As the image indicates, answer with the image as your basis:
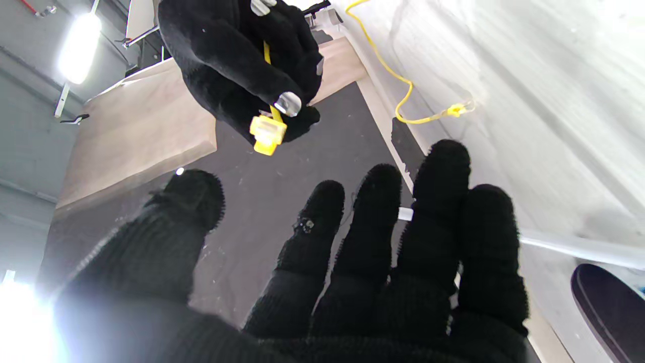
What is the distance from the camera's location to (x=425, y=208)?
9.8cm

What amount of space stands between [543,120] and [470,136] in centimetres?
11.8

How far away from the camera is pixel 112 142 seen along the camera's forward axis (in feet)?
3.305

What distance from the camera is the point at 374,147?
66.2cm

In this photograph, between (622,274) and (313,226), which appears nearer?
(313,226)

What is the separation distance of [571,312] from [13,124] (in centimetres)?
324.3

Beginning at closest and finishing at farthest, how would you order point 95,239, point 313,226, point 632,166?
point 313,226 < point 632,166 < point 95,239

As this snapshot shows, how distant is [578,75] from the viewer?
0.168m

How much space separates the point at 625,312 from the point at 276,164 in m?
0.649

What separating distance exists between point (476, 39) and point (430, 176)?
214 mm

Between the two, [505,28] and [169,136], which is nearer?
[505,28]

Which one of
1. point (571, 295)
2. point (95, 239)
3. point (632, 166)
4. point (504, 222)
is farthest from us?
point (95, 239)

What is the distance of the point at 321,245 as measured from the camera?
12.9cm

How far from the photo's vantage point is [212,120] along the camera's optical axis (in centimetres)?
88.9

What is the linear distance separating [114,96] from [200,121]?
604 mm

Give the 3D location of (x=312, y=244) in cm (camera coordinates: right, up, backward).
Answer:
(-0.4, -2.8, -12.8)

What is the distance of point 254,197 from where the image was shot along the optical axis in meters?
0.698

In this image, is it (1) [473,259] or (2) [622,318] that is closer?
(1) [473,259]

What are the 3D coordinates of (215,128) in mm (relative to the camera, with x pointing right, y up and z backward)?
(-338, 177, -877)

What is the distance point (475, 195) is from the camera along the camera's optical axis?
0.309 feet

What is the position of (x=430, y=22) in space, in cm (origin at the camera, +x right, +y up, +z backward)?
(12.0, 17.7, -30.0)

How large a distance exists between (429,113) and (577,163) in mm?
240

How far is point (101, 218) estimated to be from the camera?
32.76 inches
